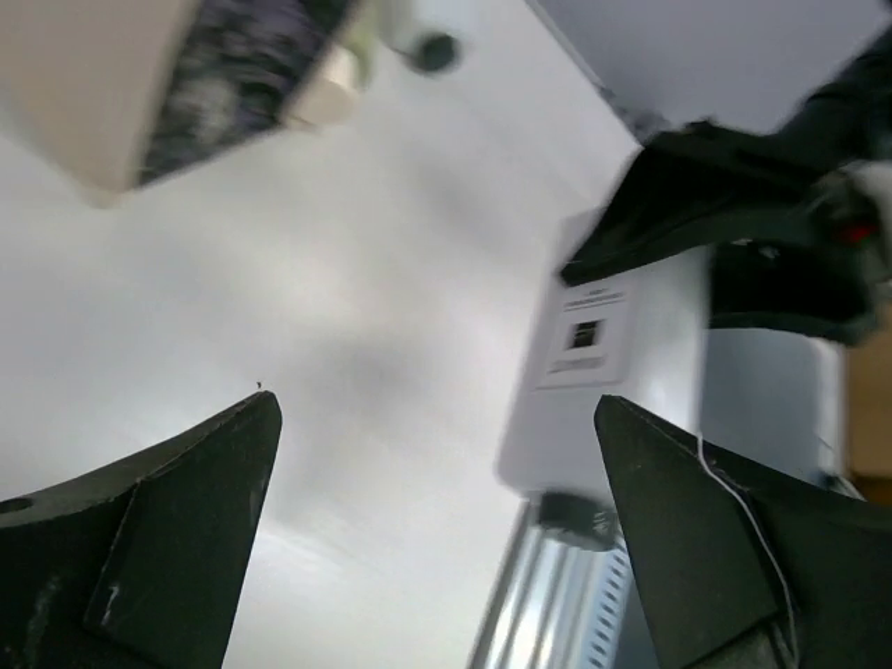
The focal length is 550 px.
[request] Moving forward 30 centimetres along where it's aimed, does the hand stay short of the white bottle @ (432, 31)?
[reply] Yes.
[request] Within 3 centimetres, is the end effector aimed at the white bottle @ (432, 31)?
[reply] No.
